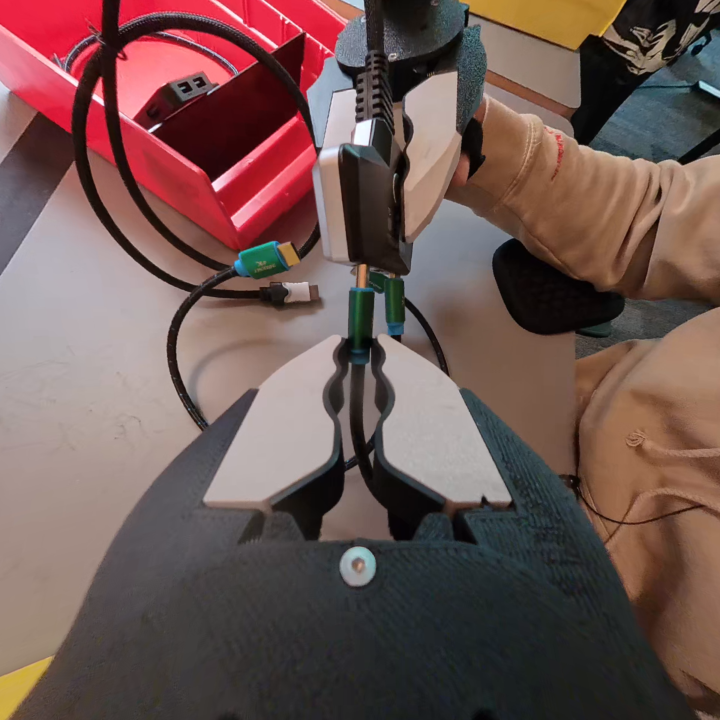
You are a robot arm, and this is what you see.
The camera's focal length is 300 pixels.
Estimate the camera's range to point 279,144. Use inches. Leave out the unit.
13.4

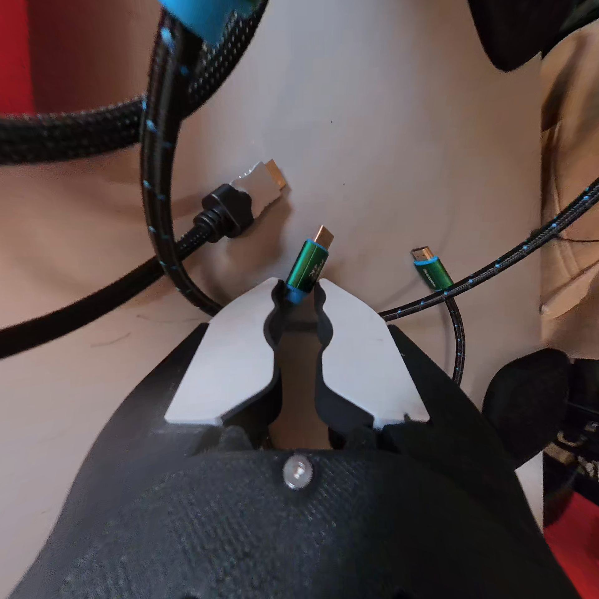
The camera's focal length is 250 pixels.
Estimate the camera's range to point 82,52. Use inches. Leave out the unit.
3.8

